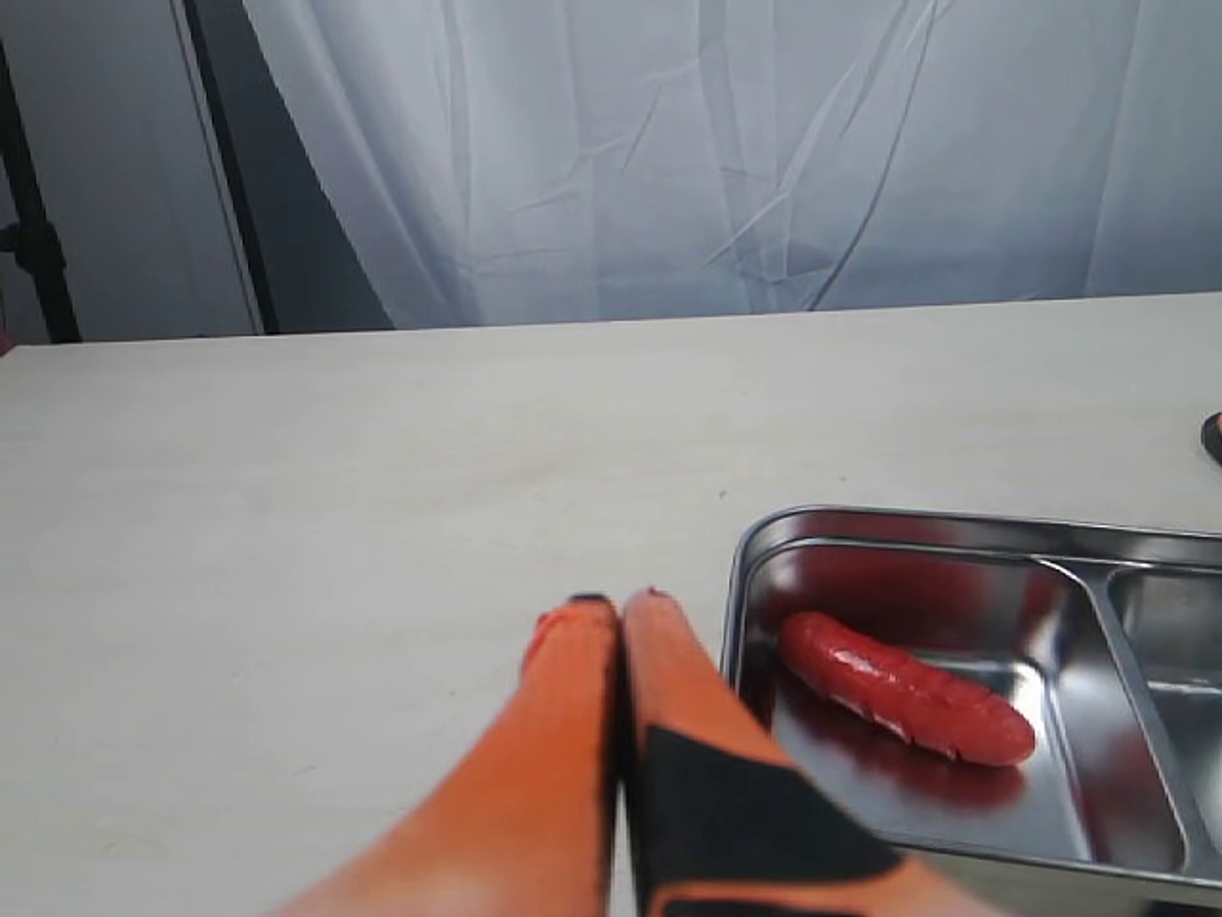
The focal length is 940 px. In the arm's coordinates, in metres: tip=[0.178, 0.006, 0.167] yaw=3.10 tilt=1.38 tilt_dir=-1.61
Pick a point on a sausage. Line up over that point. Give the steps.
Sausage: at (940, 711)
Where the gripper would land: below the image
Gap right in the image: about 0.117 m
Gap up in the image: about 0.148 m
Image right, in the arm's axes = (cos(yaw), sin(yaw)) = (cos(3.10), sin(3.10)) = (-0.999, 0.042)
Image up, in the arm's axes = (-sin(yaw), cos(yaw)) = (-0.042, -0.999)
Move = gap right * image right + gap up * image up = 0.117 * (-0.999, 0.042) + 0.148 * (-0.042, -0.999) = (-0.123, -0.143) m
Goal = tip + move = (0.178, 0.006) + (-0.123, -0.143) = (0.055, -0.137) m
Length of the move = sqrt((-0.123)^2 + (-0.143)^2) = 0.189 m
Lined up to begin with (within 0.02 m)? 0.189 >= 0.02, so no
